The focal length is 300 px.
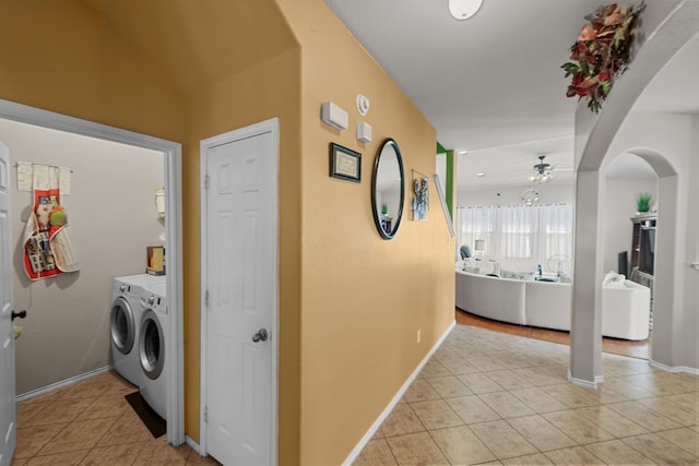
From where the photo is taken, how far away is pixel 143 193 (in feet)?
10.4

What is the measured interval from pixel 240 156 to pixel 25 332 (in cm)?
250

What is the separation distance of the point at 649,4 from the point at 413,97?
1.48 metres

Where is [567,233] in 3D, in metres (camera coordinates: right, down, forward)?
(5.35, 0.00, 7.33)

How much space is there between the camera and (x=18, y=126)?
2.39m

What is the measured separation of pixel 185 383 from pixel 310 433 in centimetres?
100

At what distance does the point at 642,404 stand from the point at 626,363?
2.99 feet

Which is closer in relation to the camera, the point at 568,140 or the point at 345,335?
the point at 345,335

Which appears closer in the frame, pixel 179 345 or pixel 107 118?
pixel 107 118

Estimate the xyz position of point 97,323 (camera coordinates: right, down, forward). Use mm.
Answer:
(-2391, 861, 2836)

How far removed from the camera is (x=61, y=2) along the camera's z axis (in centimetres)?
138

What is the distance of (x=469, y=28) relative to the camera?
1.67 m

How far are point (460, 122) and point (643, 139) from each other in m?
1.67

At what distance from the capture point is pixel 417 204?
8.89 ft

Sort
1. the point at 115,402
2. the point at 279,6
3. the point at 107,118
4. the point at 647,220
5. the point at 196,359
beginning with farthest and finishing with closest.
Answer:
the point at 647,220
the point at 115,402
the point at 196,359
the point at 107,118
the point at 279,6

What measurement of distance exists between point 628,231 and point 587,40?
287 inches

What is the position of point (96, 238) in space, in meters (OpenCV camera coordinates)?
(-2.41, 0.05, 2.85)

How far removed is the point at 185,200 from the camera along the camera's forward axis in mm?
1896

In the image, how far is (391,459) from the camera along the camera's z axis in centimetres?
178

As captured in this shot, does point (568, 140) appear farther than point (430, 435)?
Yes

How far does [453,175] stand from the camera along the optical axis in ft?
13.9

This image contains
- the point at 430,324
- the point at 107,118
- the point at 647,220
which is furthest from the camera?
the point at 647,220

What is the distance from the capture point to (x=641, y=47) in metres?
1.35
